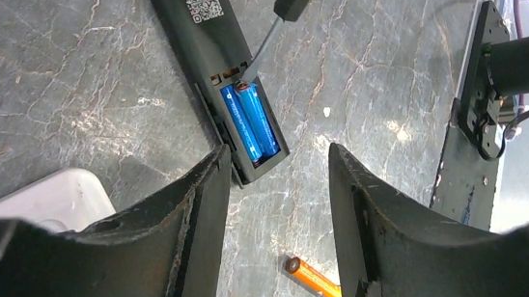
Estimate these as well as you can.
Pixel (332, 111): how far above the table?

0.0 cm.

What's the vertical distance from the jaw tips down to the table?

6.1 cm.

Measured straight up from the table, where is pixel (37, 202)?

1.9 cm.

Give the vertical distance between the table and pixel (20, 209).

1.9 cm.

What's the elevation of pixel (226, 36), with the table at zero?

1.5 cm.

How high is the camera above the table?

17.6 cm.

